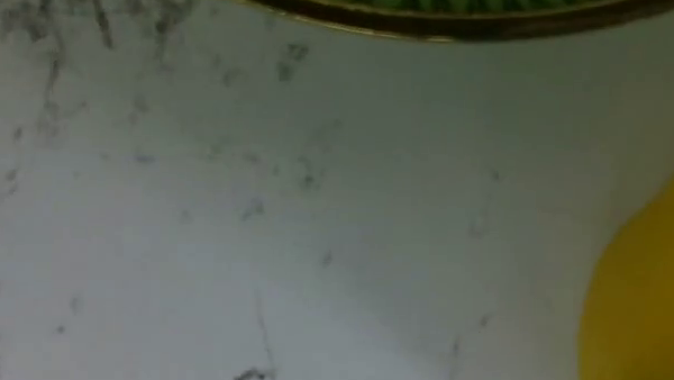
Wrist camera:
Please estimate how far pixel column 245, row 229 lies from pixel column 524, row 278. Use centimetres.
approx. 4.7 cm
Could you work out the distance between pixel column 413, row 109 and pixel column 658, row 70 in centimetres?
approx. 4.0 cm
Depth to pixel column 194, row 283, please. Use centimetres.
approx. 17.6 cm
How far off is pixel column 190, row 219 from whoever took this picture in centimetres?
approx. 17.5 cm
